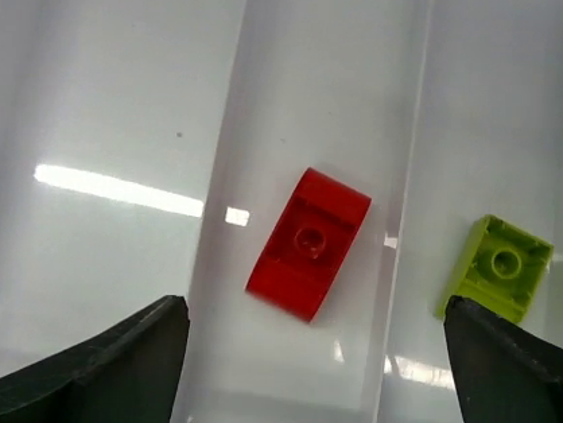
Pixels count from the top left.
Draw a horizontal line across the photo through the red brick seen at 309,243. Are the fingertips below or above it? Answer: In the photo, the fingertips are below the red brick seen at 309,243.
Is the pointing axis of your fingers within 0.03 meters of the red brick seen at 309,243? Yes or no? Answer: no
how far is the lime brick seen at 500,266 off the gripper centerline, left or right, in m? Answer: Should be 0.079 meters right.
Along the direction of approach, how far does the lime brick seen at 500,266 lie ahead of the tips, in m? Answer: Something like 0.056 meters.
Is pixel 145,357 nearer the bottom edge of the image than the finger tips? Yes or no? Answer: Yes.
